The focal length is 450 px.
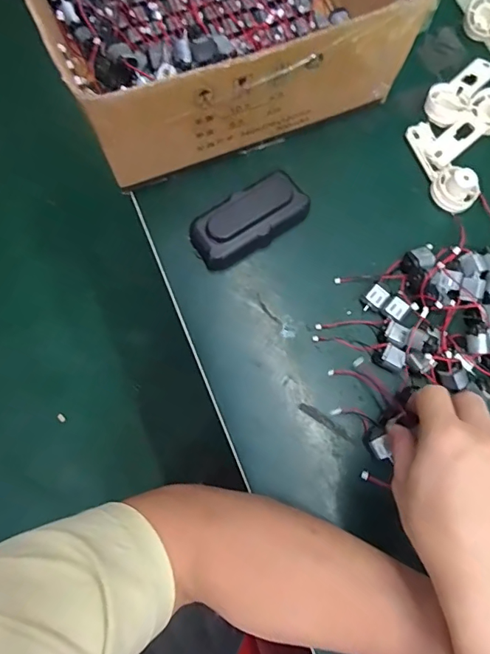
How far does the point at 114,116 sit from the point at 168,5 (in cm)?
21.5

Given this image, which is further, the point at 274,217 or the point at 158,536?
the point at 274,217

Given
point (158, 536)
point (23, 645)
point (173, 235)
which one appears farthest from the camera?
point (173, 235)

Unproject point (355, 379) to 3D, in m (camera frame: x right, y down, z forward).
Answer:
(0.093, 0.045, 0.383)

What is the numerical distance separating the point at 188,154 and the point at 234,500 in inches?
11.36

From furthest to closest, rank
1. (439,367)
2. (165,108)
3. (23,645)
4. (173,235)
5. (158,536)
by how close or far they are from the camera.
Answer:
(173,235), (439,367), (165,108), (158,536), (23,645)

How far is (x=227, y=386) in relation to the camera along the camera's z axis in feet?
1.253

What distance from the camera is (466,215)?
42.8cm

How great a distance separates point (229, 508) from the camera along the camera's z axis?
0.314m

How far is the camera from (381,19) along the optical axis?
1.108 ft

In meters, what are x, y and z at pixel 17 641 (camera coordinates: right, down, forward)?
(-0.110, 0.152, 0.219)

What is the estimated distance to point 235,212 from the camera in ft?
1.297

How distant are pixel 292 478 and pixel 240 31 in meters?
0.418

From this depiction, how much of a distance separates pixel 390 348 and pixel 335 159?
7.65 inches

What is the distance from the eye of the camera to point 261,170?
0.420m

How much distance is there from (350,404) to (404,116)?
28.4cm

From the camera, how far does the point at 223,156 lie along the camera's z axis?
425mm

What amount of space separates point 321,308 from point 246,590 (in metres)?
0.226

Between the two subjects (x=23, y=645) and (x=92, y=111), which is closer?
(x=23, y=645)

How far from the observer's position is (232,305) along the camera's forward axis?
0.397m

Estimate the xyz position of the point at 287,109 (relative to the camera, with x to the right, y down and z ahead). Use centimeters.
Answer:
(3.7, -18.7, 39.1)

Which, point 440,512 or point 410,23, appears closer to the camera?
point 440,512

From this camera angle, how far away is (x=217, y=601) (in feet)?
0.957
